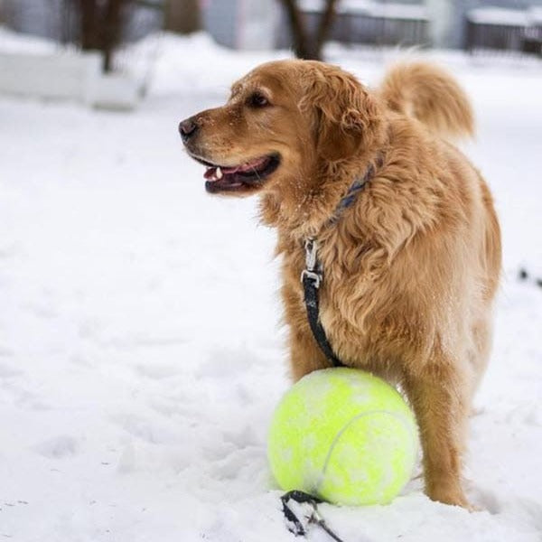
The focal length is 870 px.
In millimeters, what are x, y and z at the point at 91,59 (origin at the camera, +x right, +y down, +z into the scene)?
(-2512, -2967, 12148)

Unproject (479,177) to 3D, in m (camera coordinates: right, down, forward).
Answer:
(0.82, -0.37, 3.40)

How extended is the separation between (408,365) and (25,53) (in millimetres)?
10774

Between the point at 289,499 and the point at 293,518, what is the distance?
0.28 feet

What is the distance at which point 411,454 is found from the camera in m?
2.76

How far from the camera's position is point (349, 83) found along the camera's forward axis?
2.96 meters

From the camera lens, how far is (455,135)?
4.19m

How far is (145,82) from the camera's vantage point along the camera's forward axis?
14727 millimetres

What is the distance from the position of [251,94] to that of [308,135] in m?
0.24

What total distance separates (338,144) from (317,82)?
0.24 m

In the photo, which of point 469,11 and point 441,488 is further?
point 469,11

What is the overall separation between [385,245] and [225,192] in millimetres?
569

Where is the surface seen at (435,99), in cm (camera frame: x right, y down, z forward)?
(78, -81, 411)

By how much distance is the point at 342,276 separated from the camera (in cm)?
288

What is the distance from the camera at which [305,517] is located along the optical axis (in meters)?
2.54

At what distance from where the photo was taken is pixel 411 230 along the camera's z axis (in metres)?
2.80

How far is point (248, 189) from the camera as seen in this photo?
292 centimetres

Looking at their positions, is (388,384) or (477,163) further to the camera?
(477,163)

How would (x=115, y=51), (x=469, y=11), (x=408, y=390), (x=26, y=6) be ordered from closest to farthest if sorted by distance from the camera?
(x=408, y=390) → (x=115, y=51) → (x=26, y=6) → (x=469, y=11)

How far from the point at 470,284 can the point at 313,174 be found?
2.16ft

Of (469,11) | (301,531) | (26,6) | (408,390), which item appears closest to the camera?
(301,531)

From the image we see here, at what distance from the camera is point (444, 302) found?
111 inches
